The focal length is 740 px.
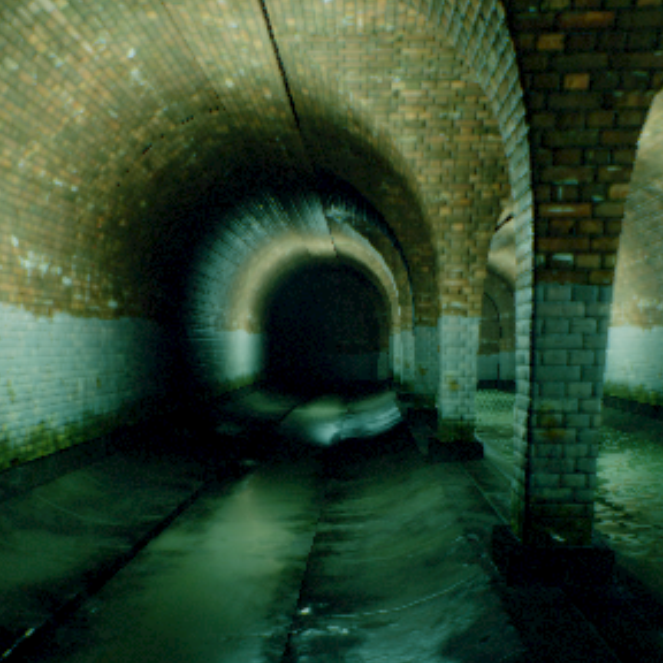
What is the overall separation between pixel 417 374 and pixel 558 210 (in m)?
10.1

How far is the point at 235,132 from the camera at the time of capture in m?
10.9

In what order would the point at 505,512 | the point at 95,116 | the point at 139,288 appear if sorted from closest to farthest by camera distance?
the point at 505,512, the point at 95,116, the point at 139,288

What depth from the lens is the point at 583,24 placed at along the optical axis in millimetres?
4228

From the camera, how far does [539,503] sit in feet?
14.5

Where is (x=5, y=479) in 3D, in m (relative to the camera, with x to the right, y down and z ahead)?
(-3.18, 1.47, 7.02)

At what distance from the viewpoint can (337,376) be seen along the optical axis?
1167 inches

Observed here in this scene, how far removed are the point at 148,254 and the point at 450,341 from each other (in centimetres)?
531

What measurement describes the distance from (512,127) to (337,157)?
786 cm

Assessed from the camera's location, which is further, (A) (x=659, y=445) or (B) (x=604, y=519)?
(A) (x=659, y=445)

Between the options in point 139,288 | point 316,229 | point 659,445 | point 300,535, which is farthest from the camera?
point 316,229

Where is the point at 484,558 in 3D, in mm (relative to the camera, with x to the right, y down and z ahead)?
(1066, 1584, 4920)

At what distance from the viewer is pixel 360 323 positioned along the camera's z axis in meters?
29.6

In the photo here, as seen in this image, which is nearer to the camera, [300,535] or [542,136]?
[542,136]

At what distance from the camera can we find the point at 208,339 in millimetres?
17182

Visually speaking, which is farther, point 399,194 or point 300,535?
point 399,194

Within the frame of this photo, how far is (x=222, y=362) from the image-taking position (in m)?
18.9

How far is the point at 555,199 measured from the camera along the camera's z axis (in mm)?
4413

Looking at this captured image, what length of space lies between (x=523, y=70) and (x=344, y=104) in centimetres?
495

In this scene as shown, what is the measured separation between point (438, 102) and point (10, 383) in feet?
17.6

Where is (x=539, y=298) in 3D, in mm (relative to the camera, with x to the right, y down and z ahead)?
(1218, -160, 4435)

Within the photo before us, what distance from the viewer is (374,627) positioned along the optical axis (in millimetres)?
4406

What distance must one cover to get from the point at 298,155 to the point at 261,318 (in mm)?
14392
